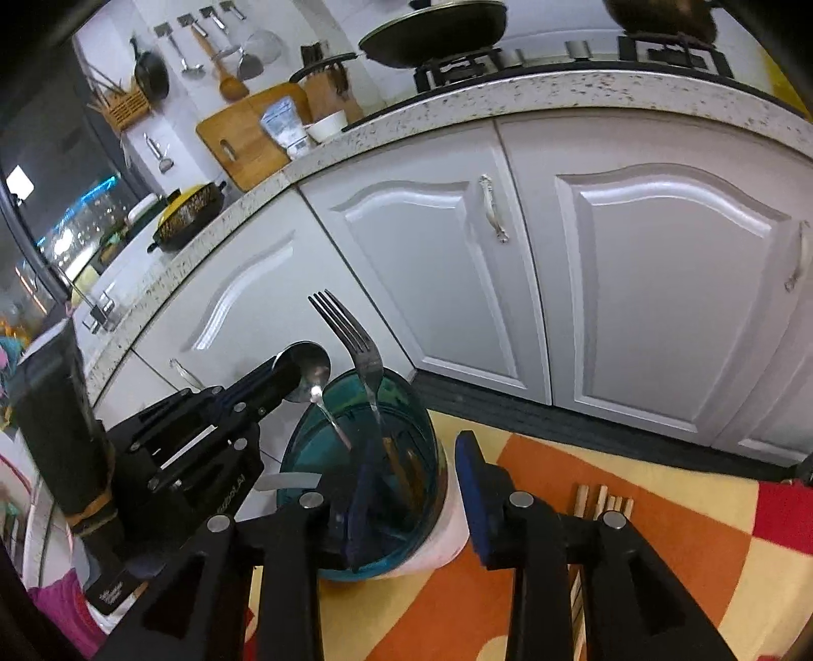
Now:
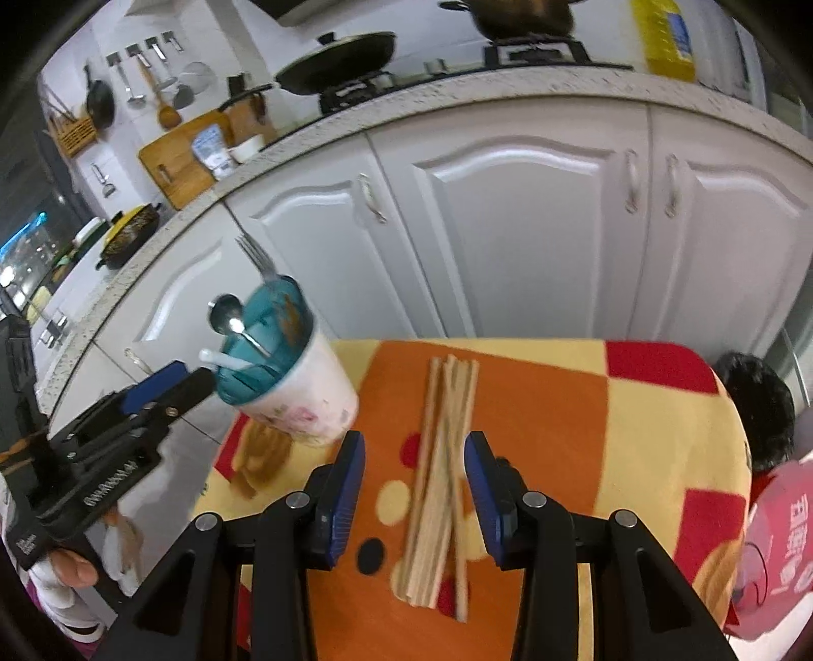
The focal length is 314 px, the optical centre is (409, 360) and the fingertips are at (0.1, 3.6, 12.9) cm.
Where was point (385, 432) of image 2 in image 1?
[502, 575]
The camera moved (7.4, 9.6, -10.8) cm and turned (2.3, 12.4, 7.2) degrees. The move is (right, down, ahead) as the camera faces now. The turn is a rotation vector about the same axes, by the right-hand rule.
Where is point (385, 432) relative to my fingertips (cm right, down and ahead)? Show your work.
Match in image 1: (502, 575)
Lens distortion: too large to triangulate
Depth ~ 30.6 cm
Right of the camera ~ -2.4 cm
Down from the camera ~ 7.2 cm
From the fingertips = (right, down, depth) - fingertips = (-2.4, 7.2, 30.6) - (0.1, 3.6, 12.9) = (-2.5, 3.6, 17.7) cm
Between the fingers? no
